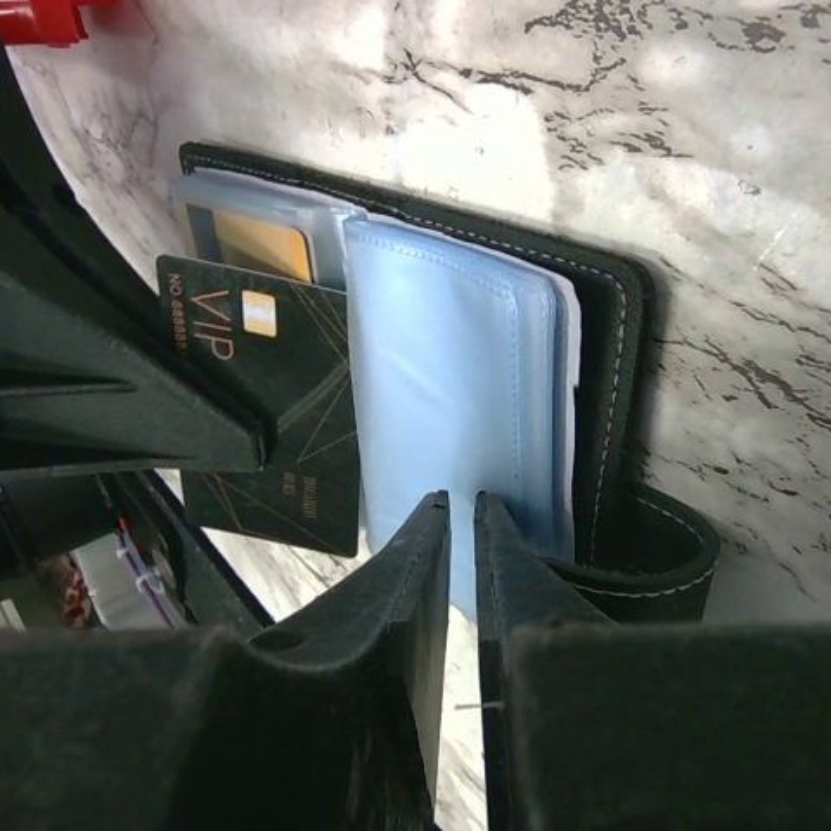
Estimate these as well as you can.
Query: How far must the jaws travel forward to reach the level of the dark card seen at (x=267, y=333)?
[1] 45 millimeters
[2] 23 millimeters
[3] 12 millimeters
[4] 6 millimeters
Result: 1
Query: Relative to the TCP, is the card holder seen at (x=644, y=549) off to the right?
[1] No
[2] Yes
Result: 2
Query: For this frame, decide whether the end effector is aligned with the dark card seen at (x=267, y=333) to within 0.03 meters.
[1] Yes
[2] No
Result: 2
